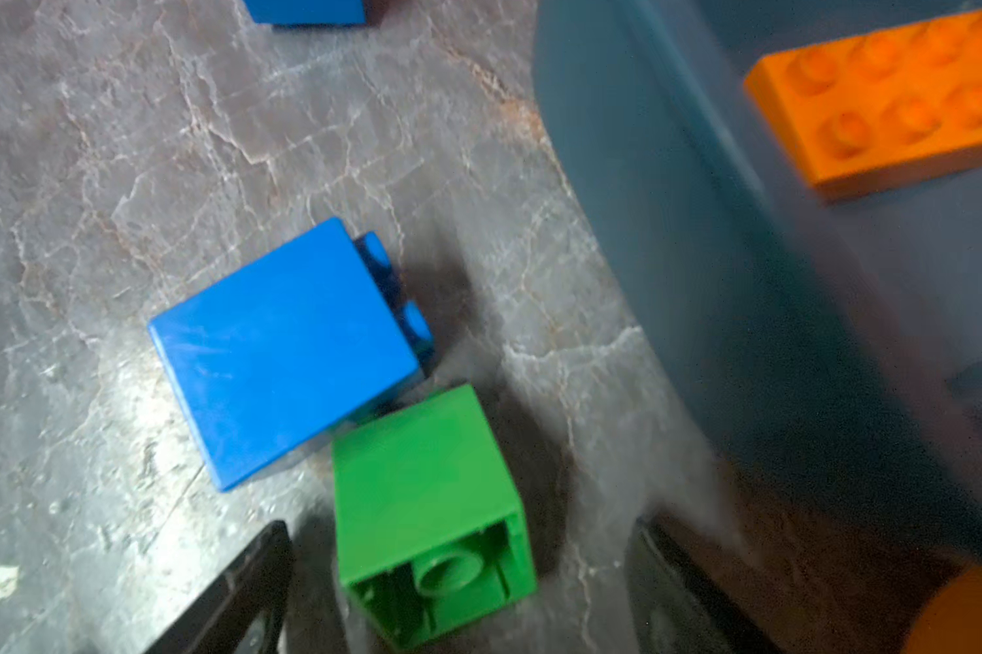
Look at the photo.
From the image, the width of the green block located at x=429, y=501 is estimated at 3 cm.
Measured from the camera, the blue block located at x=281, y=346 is 8 cm away.
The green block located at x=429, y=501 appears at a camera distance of 8 cm.
